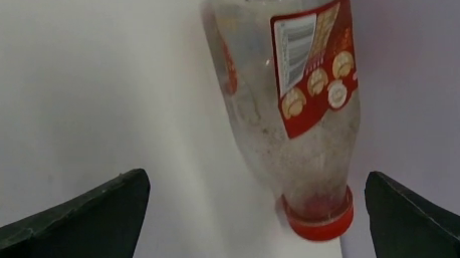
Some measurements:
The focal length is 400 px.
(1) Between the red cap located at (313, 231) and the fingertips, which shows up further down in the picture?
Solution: The red cap located at (313, 231).
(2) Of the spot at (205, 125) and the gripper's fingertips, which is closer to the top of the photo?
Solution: The spot at (205, 125).
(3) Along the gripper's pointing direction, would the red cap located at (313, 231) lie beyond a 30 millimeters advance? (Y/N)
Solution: N.
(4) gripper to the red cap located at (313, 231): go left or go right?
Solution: Right.
